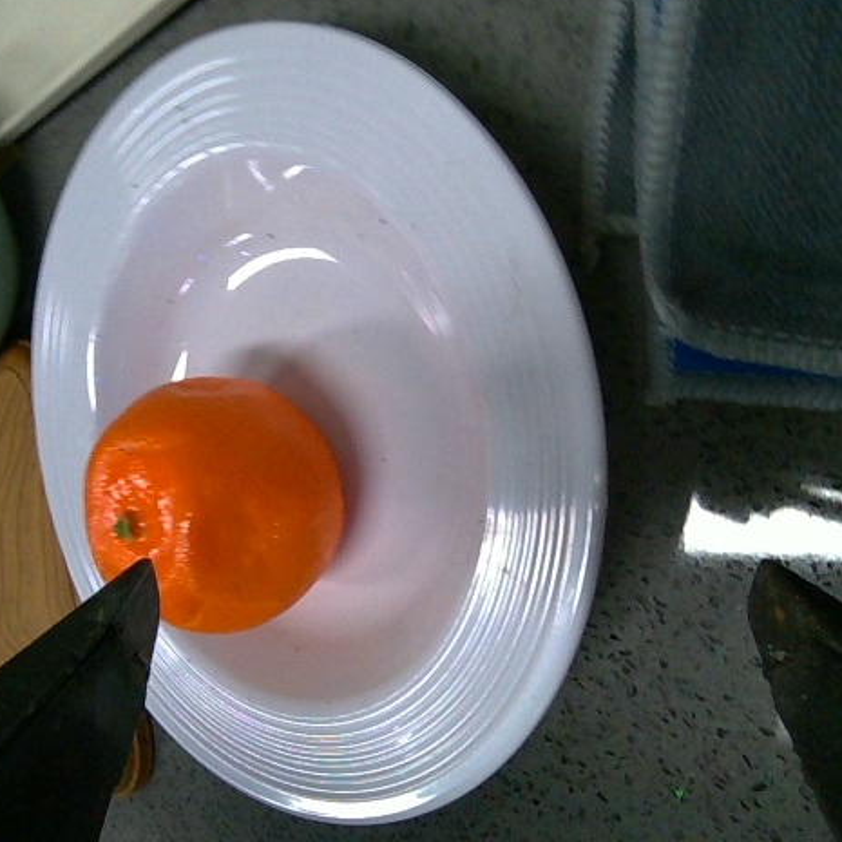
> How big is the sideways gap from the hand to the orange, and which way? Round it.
Around 5 cm left.
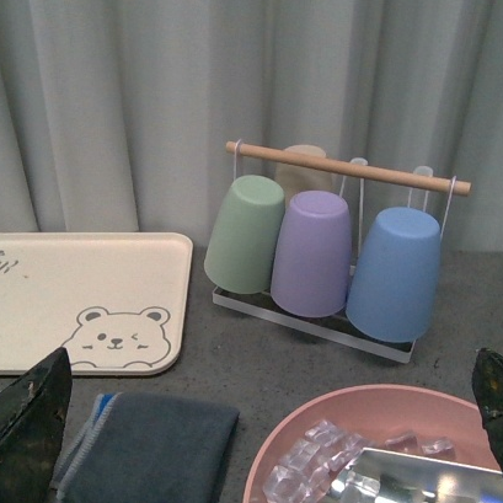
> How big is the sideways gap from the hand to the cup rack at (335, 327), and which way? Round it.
Around 11 cm right.
